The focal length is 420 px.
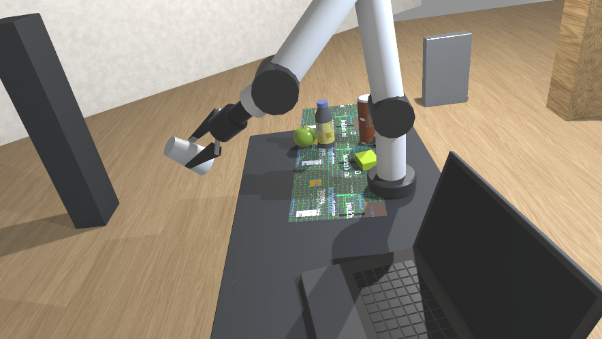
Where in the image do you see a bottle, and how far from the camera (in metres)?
[324, 125], 1.162 metres

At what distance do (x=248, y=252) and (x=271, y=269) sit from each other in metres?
0.074

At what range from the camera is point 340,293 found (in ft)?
2.354

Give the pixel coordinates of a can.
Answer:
(365,122)

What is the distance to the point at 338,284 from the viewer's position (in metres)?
0.735

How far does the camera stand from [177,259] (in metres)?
1.913

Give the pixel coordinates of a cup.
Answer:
(186, 154)

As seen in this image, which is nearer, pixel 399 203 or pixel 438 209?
pixel 438 209

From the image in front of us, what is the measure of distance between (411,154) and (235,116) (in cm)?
50.6

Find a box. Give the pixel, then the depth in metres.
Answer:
[366, 159], 1.075 metres

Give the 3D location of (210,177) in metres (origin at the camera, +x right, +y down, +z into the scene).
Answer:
(-0.540, 0.049, 2.518)

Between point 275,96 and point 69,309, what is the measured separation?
4.941 feet

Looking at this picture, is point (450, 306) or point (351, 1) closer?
point (450, 306)

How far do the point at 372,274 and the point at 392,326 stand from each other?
0.113 metres

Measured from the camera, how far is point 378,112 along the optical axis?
853 mm

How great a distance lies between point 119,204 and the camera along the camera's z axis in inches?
94.10

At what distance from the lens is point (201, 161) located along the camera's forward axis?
908mm

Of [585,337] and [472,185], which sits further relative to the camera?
[472,185]

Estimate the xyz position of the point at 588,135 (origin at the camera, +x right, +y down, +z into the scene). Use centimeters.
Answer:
(162.8, -19.3, 238.2)

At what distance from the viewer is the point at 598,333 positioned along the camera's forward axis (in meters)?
1.342

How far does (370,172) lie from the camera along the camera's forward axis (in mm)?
994
